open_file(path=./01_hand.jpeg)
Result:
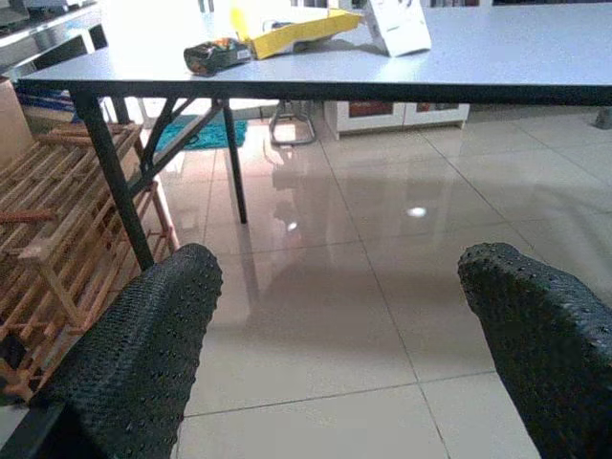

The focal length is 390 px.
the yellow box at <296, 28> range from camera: 559 millimeters
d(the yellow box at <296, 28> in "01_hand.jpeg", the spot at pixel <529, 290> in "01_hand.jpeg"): 572 millimeters
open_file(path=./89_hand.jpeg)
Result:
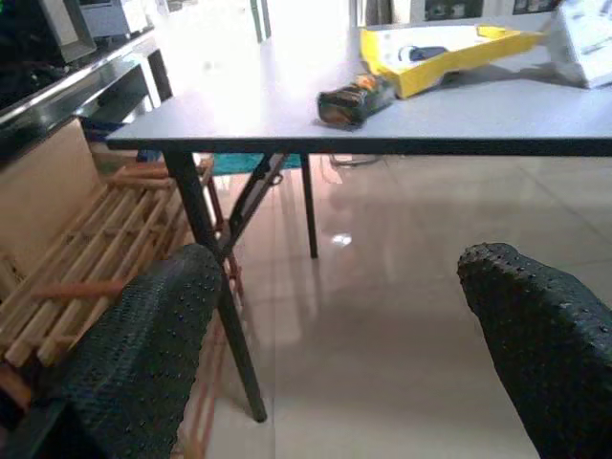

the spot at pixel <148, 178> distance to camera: 897 millimeters
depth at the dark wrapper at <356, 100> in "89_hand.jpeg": 386 millimeters
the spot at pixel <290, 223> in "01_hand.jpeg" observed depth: 1359 millimeters
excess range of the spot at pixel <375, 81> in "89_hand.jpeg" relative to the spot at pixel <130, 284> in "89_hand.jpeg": 340 millimeters
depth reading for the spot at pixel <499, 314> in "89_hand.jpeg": 84 millimeters
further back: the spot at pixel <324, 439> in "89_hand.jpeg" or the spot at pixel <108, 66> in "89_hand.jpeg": the spot at pixel <108, 66> in "89_hand.jpeg"
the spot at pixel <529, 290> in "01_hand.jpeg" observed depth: 75 millimeters
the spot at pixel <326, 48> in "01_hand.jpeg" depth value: 599 millimeters
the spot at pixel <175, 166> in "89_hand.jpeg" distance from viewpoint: 504 millimeters
